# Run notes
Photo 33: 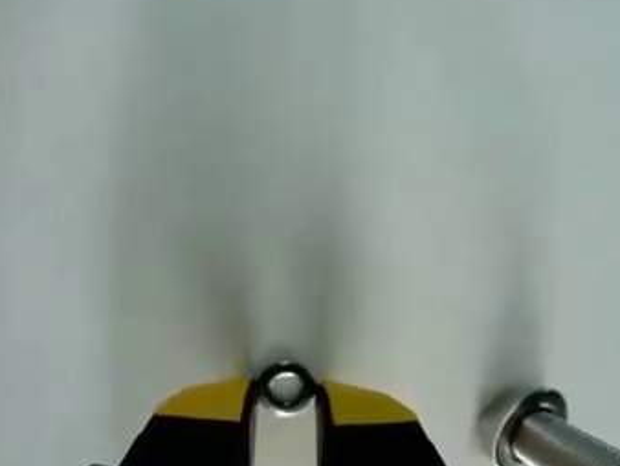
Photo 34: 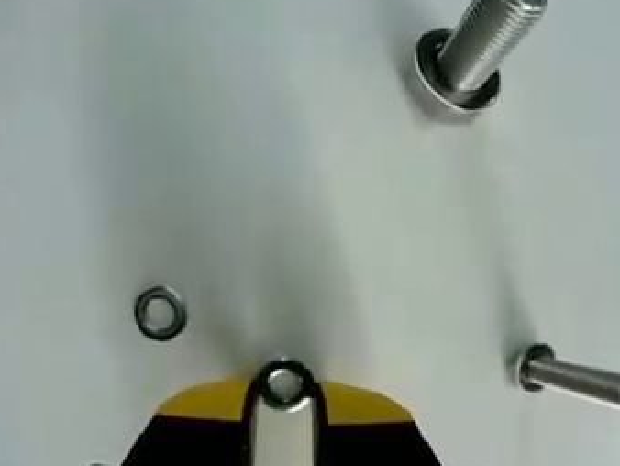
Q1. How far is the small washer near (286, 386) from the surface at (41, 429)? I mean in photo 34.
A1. around 0.102 m

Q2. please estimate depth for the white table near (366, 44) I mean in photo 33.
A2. around 0.132 m

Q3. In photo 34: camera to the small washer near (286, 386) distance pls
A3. around 0.122 m

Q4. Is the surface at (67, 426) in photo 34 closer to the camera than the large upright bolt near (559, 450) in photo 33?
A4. no

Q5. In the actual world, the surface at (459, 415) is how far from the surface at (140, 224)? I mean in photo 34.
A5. around 0.135 m

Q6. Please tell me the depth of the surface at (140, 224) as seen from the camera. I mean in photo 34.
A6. around 0.129 m

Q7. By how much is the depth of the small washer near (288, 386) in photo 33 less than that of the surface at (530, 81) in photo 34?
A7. 0.027 m

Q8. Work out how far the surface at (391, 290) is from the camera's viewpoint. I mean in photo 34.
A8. around 0.131 m

